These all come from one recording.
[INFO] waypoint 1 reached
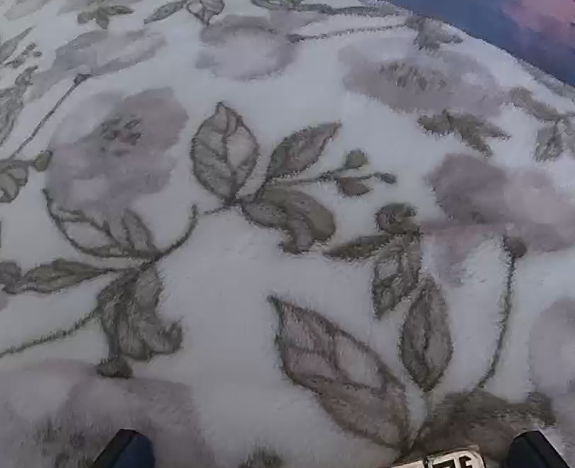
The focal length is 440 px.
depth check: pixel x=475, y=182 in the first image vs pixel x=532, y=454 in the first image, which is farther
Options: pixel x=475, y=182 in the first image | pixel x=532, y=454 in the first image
pixel x=475, y=182 in the first image
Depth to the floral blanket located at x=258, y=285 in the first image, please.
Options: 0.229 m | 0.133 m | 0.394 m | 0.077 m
0.133 m
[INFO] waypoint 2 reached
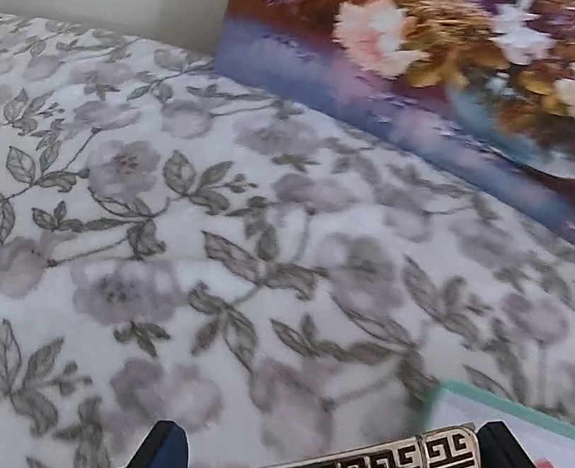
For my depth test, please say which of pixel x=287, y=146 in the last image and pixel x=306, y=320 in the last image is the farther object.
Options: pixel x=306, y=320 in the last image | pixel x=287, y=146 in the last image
pixel x=287, y=146 in the last image
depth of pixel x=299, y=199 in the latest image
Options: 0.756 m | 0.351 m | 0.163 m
0.351 m
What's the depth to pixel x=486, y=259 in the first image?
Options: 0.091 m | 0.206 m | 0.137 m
0.137 m
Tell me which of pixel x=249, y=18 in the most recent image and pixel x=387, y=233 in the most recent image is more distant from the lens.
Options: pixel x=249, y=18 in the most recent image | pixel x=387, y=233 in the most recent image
pixel x=249, y=18 in the most recent image
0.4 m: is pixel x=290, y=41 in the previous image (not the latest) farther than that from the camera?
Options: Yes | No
No
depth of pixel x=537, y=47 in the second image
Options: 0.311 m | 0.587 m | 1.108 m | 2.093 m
0.311 m
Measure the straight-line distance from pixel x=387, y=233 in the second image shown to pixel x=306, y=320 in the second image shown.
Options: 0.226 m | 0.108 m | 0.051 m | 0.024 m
0.108 m
